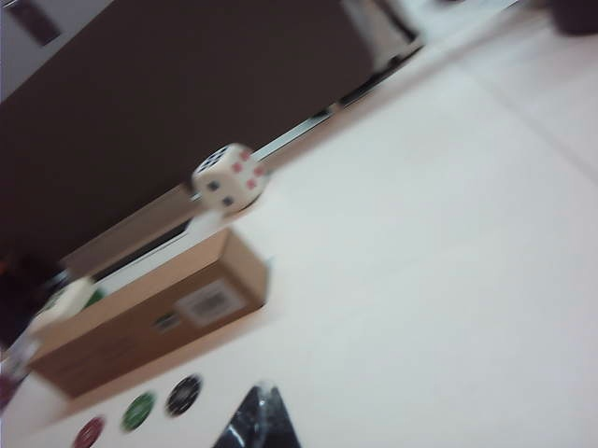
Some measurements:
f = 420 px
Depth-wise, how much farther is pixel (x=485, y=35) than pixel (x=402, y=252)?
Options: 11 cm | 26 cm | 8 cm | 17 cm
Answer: 26 cm
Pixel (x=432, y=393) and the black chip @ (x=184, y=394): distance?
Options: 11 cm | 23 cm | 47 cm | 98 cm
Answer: 23 cm
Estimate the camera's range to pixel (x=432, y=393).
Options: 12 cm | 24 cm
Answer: 24 cm
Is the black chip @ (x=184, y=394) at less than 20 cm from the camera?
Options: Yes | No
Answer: No
